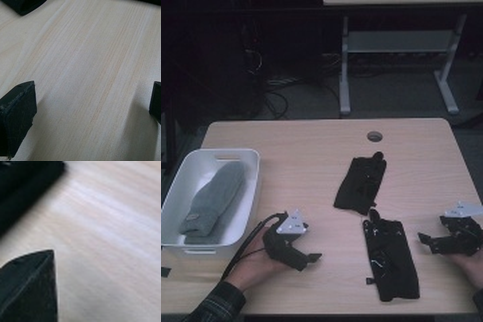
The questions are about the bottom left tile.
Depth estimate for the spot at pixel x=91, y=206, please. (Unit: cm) 12.9 cm.
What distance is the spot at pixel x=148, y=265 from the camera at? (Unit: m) 0.114 m.
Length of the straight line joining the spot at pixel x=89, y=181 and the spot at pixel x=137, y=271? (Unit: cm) 4.1 cm.
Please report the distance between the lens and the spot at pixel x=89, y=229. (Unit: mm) 125 mm.
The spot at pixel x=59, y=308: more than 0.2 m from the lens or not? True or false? False.
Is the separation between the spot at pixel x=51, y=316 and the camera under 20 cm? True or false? True.
